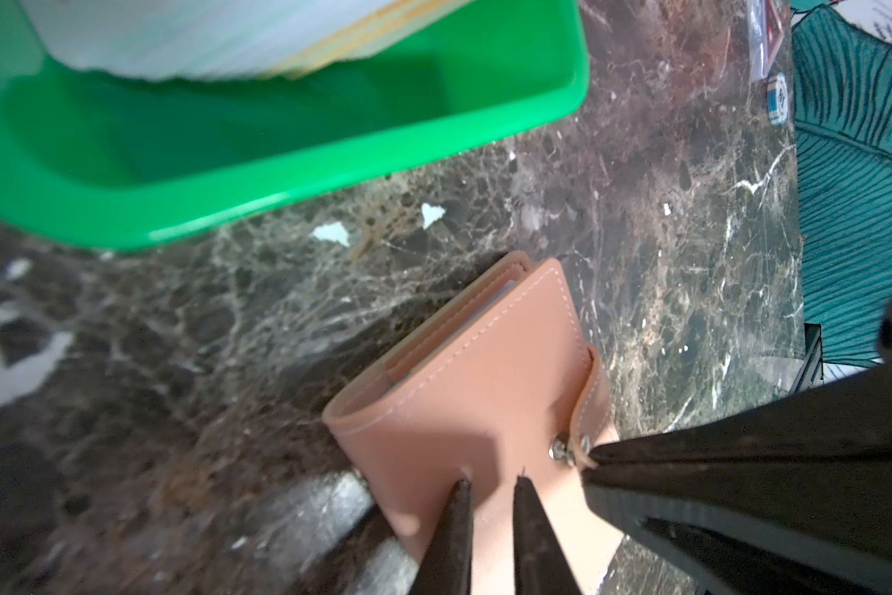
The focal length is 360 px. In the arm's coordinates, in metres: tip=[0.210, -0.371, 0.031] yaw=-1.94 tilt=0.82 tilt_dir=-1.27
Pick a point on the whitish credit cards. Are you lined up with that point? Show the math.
Whitish credit cards: pixel (210, 29)
Spot straight below the gripper: (479, 496)
Error right in the picture ≈ -0.057 m
Error up in the picture ≈ 0.089 m
Picture right, in the arm's axes = (cos(yaw), sin(yaw)) = (cos(-1.94), sin(-1.94)) = (-0.361, -0.933)
Picture up, in the arm's axes = (-sin(yaw), cos(yaw)) = (0.933, -0.361)
Move = error right × picture right + error up × picture up = -0.057 × (-0.361, -0.933) + 0.089 × (0.933, -0.361) = (0.104, 0.021) m
Goal = tip + move = (0.210, -0.371) + (0.104, 0.021) = (0.314, -0.350) m
Length of the move = √(0.104² + 0.021²) = 0.106 m
Lined up (within 0.02 m)? 0.106 ≥ 0.02, so no
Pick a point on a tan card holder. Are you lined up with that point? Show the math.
Tan card holder: pixel (474, 383)
Spot straight below the gripper: (479, 496)
Error right in the picture ≈ -0.003 m
Error up in the picture ≈ 0.029 m
Picture right, in the arm's axes = (cos(yaw), sin(yaw)) = (cos(-1.94), sin(-1.94)) = (-0.361, -0.933)
Picture up, in the arm's axes = (-sin(yaw), cos(yaw)) = (0.933, -0.361)
Move = error right × picture right + error up × picture up = -0.003 × (-0.361, -0.933) + 0.029 × (0.933, -0.361) = (0.028, -0.008) m
Goal = tip + move = (0.210, -0.371) + (0.028, -0.008) = (0.238, -0.379) m
Length of the move = √(0.028² + (-0.008)²) = 0.029 m
Lined up (within 0.02 m)? 0.029 ≥ 0.02, so no
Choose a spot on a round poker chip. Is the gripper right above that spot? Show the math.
Round poker chip: pixel (777, 98)
Spot straight below the gripper: (479, 496)
Error right in the picture ≈ 0.338 m
Error up in the picture ≈ 0.210 m
Picture right, in the arm's axes = (cos(yaw), sin(yaw)) = (cos(-1.94), sin(-1.94)) = (-0.361, -0.933)
Picture up, in the arm's axes = (-sin(yaw), cos(yaw)) = (0.933, -0.361)
Move = error right × picture right + error up × picture up = 0.338 × (-0.361, -0.933) + 0.210 × (0.933, -0.361) = (0.074, -0.391) m
Goal = tip + move = (0.210, -0.371) + (0.074, -0.391) = (0.284, -0.762) m
Length of the move = √(0.074² + (-0.391)²) = 0.398 m
Lined up (within 0.02 m)? 0.398 ≥ 0.02, so no
